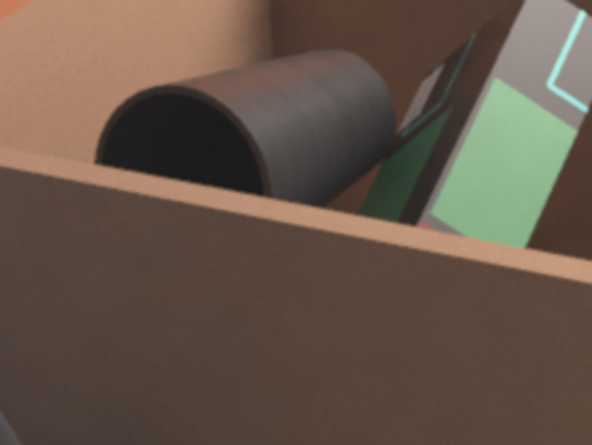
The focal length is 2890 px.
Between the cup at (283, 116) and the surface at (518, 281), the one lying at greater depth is the cup at (283, 116).
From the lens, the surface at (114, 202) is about 0.945 m away.
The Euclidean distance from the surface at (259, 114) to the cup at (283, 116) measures 0.014 m.
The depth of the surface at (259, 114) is 1.003 m.
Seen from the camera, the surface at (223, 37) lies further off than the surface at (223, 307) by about 0.269 m.
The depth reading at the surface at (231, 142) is 1.089 m.
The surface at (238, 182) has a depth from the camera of 1.084 m.
